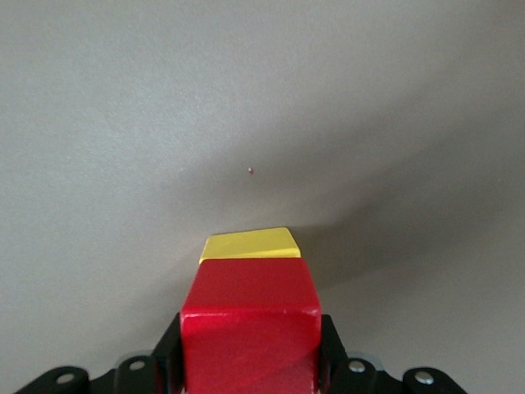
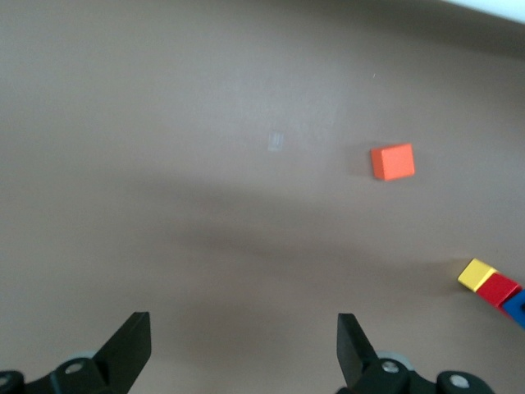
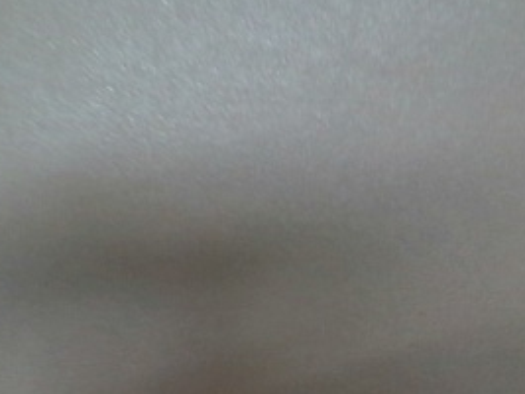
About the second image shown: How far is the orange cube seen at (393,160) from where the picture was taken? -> The orange cube seen at (393,160) sits about 50.3 cm away.
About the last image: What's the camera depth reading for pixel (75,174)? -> 18.4 cm from the camera.
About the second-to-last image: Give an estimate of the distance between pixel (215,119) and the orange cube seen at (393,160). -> About 29.5 cm, straight-line.
